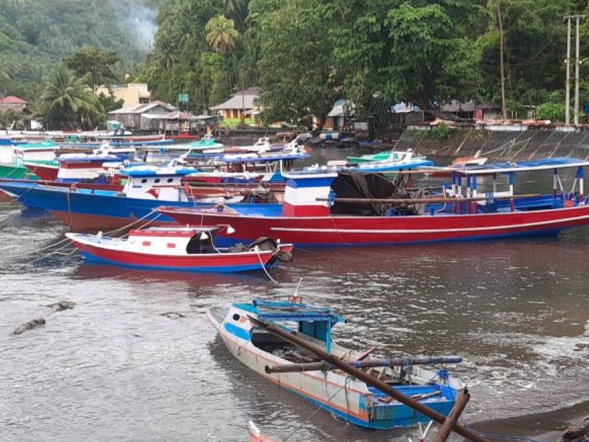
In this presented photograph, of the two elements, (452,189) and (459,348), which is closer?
(459,348)

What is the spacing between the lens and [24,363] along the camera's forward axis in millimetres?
19589

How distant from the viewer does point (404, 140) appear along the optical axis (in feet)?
241

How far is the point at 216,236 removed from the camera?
106 ft

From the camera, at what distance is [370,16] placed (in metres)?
66.7

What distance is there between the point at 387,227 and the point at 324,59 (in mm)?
48977

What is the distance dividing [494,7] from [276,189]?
4050 cm

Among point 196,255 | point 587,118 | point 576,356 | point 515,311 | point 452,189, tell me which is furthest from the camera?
point 587,118

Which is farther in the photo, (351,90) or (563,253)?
(351,90)

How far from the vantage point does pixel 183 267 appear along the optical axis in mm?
28457

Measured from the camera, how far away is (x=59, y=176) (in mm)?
46448

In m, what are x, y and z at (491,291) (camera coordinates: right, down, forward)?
(5.72, 2.04, 25.30)

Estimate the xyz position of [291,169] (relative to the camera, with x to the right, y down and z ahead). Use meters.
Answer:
(-0.14, -2.71, 45.91)

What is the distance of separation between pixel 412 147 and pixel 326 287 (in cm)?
4638

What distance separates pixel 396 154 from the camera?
148 feet

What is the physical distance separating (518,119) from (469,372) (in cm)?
5408

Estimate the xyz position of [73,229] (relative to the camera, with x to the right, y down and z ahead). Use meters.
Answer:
(-9.46, 0.38, 38.07)

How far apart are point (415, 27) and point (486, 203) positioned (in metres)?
32.0

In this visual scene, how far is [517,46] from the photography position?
238 feet

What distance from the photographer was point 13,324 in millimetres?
22755

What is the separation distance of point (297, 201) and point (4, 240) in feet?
41.3

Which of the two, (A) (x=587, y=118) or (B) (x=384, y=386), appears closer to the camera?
(B) (x=384, y=386)

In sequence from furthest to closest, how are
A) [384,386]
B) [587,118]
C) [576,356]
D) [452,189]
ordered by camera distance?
[587,118], [452,189], [576,356], [384,386]
